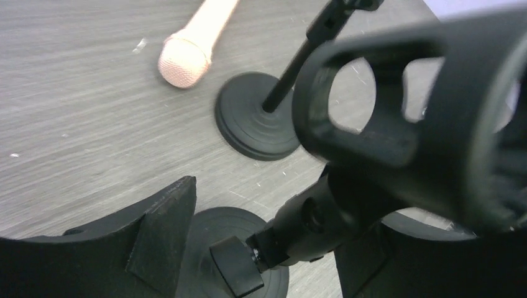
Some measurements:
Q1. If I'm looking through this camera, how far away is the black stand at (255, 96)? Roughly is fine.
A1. approximately 12 inches

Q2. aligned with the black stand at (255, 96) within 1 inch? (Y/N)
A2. N

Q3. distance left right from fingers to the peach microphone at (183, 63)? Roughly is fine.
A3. left 3 inches

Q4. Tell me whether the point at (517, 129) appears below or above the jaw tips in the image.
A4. above

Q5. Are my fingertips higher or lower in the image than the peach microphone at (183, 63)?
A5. lower

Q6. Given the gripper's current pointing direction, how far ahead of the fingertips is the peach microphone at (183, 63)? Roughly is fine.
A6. approximately 6 inches

